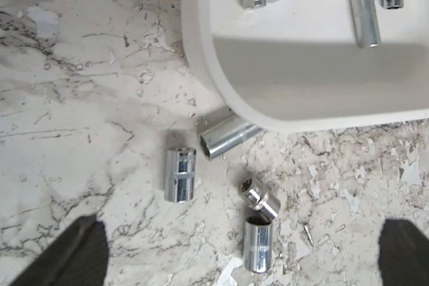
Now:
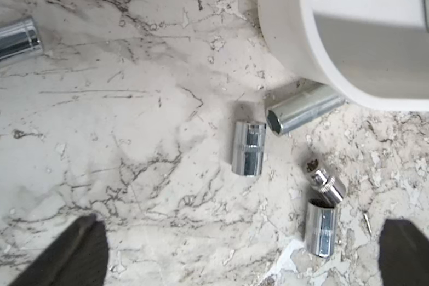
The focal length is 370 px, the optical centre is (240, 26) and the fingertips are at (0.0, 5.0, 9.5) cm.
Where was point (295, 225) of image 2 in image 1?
[235, 244]
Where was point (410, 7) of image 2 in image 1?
[341, 24]
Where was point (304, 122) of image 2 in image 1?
[236, 144]
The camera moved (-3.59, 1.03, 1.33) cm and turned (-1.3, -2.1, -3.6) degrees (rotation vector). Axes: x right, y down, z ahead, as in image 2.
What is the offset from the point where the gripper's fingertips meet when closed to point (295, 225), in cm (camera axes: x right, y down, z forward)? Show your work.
In image 1: (235, 244)
Lens distortion: small
With the camera's turn undone = (235, 244) rotated by (1.3, 2.1, 3.6) degrees = (235, 232)
Shift in x = 235 - 295 = -60 px
Pixels from centre = 235 - 240 = -5 px
Depth = (focal length * move right - pixels from centre * move ahead) / shift = (370 * (-3.59) - (-5) * 1.33) / (-60) = (-1328.3 - (-6.65)) / (-60) = -1321.65 / (-60) = 22.0 cm
Right of the camera: about 3.3 cm
Down from the camera: about 11.1 cm
Offset = (right, down, depth) - fingertips = (3.3, 11.1, 22.0) - (0.0, 5.0, 9.5) = (3.3, 6.1, 12.5) cm
Would closing now pinch that exact spot? no
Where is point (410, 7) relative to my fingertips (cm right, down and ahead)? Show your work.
In image 1: (341, 24)
Lens distortion: small
With the camera's turn undone = (341, 24) rotated by (1.3, 2.1, 3.6) degrees = (356, 22)
Shift in x = 356 - 410 = -54 px
Pixels from centre = 356 - 240 = 116 px
Depth = (focal length * move right - pixels from centre * move ahead) / shift = (370 * (-3.59) - 116 * 1.33) / (-54) = (-1328.3 - 154.28) / (-54) = -1482.58 / (-54) = 27.5 cm
Right of the camera = (x - centre x) * depth / focal length = (410 - 240) * 27.5 / 370 = 12.6 cm
Down from the camera = (y - centre y) * depth / focal length = (7 - 26) * 27.5 / 370 = -1.4 cm
Offset = (right, down, depth) - fingertips = (12.6, -1.4, 27.5) - (0.0, 5.0, 9.5) = (12.6, -6.4, 18.0) cm
Would closing now pinch that exact spot? no
